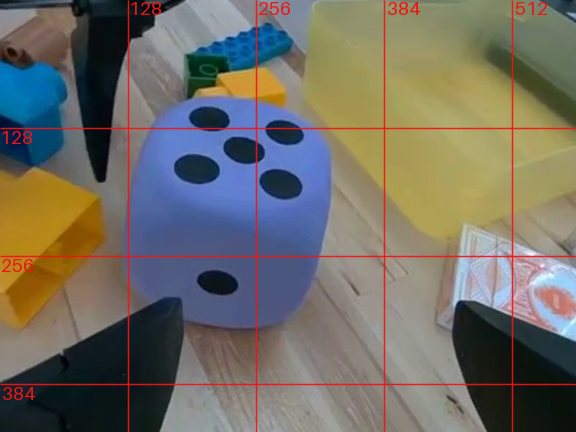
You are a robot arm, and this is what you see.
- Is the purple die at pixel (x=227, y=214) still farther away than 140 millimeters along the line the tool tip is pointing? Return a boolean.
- False
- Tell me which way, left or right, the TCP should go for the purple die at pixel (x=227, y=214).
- Left
